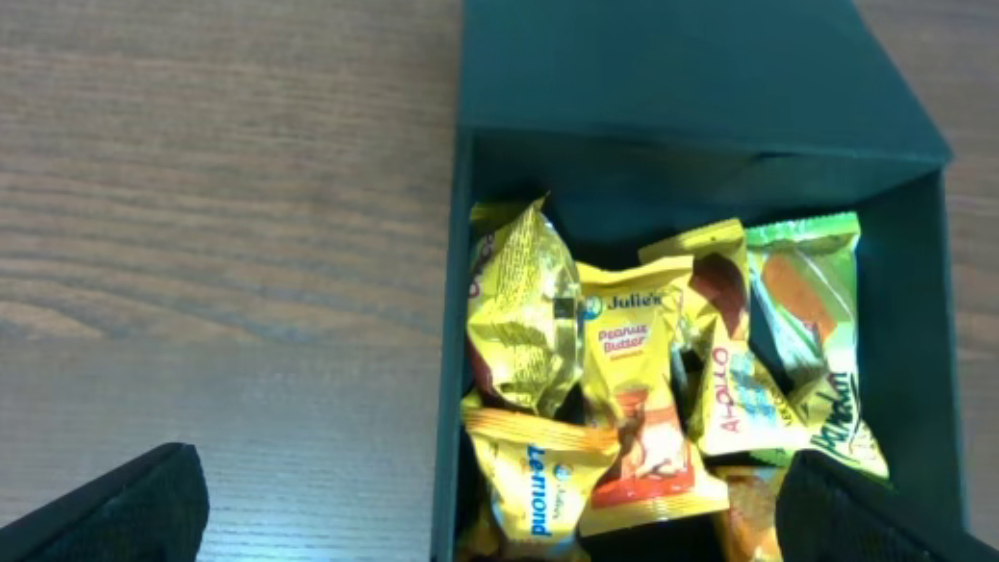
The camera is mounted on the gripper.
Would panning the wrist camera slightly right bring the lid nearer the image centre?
yes
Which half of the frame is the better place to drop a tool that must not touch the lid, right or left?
left
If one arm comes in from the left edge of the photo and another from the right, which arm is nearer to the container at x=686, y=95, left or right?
right
